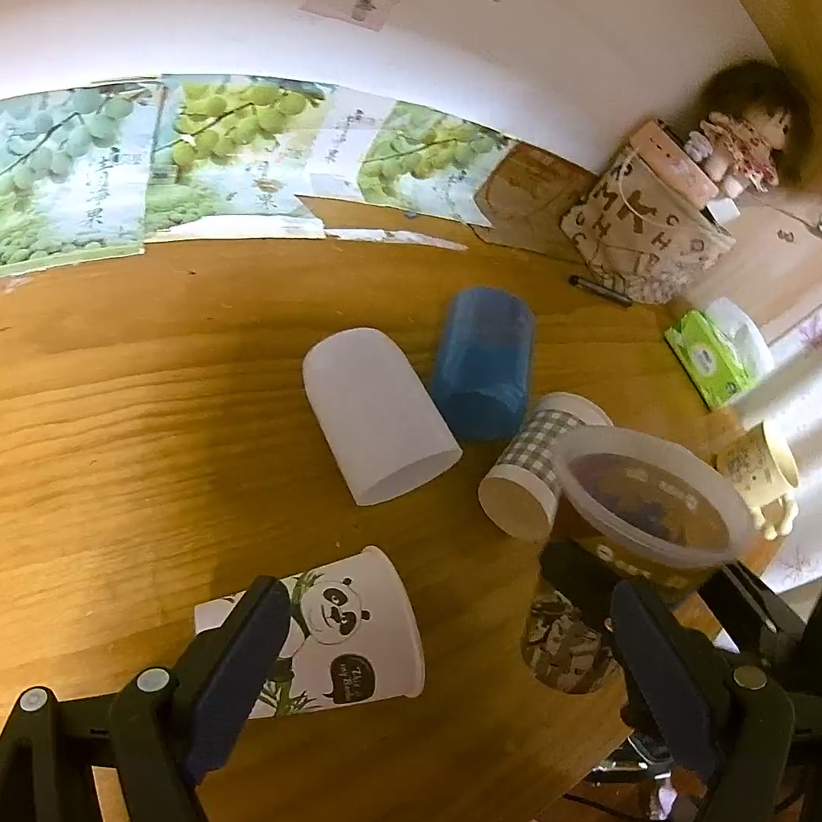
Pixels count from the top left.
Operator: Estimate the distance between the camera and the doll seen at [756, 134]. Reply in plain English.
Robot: Approximately 39.2 cm.
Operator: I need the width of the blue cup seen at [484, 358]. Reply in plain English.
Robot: I'd estimate 6.5 cm.
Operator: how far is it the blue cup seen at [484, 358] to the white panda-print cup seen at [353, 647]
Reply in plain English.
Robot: It's about 20.0 cm.
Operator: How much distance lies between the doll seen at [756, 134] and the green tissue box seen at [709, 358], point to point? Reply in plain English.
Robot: Best guess: 32.1 cm.
